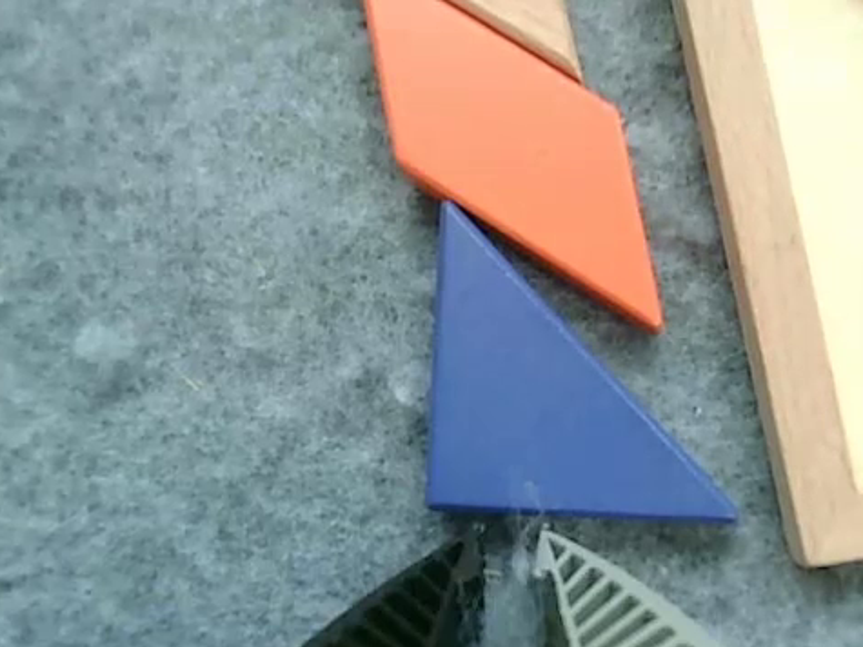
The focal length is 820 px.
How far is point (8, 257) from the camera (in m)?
0.139
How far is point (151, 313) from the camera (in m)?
0.137
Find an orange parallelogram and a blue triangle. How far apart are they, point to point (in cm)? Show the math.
Orange parallelogram: pixel (504, 137), depth ~ 12.6 cm
Blue triangle: pixel (536, 431), depth ~ 12.3 cm
Difference across the image ~ 4.5 cm
Depth difference = 12.6 - 12.3 = 0.3 cm
Straight-line distance = sqrt(difference across the image**2 + depth difference**2) = sqrt(4.5**2 + 0.3**2) = 4.5 cm
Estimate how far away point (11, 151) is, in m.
0.139
